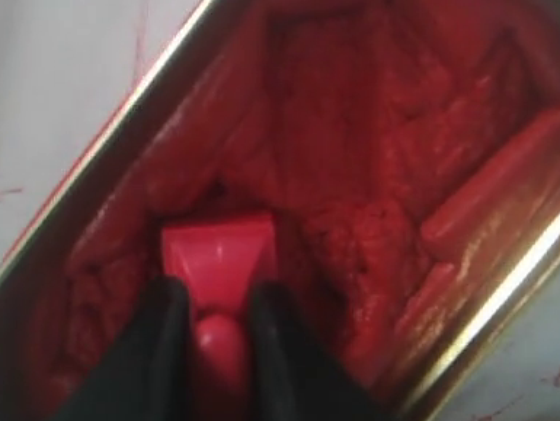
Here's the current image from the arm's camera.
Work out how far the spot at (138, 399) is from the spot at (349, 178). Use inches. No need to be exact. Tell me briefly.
The estimated distance from the spot at (349, 178) to the spot at (138, 399) is 3 inches.

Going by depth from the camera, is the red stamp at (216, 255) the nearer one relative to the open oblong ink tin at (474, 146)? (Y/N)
Y

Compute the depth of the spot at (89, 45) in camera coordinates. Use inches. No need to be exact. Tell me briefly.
From the viewpoint of this photo, the spot at (89, 45) is 6 inches away.

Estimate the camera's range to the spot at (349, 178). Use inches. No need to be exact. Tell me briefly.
From where the picture was taken, the spot at (349, 178) is about 6 inches away.

